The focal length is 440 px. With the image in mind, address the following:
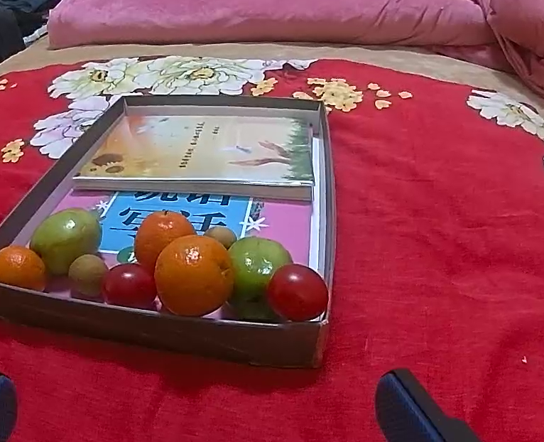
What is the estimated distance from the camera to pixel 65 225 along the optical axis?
25.7cm

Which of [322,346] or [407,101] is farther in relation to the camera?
[407,101]

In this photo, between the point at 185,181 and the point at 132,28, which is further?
the point at 132,28

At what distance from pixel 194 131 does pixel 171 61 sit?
9.27 inches

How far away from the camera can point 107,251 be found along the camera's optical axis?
29.2 centimetres

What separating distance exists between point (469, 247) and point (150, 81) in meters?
0.452

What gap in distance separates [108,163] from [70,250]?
14.0 cm

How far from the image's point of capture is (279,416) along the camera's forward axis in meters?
0.201

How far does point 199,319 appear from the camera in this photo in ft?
0.686

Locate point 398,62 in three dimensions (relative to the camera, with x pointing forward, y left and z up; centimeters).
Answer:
(68.4, -22.0, 26.7)

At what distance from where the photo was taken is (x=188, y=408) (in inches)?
8.03

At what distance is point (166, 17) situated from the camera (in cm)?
76.8

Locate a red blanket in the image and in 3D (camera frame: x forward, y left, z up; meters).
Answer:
(453, 290), at (0.269, -0.121, -0.044)

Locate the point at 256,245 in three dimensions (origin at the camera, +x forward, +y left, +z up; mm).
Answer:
(246, 9, -14)

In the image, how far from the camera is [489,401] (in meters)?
0.198

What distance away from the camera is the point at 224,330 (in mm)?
211

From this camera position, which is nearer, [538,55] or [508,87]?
[538,55]

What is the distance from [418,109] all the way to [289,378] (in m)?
0.363
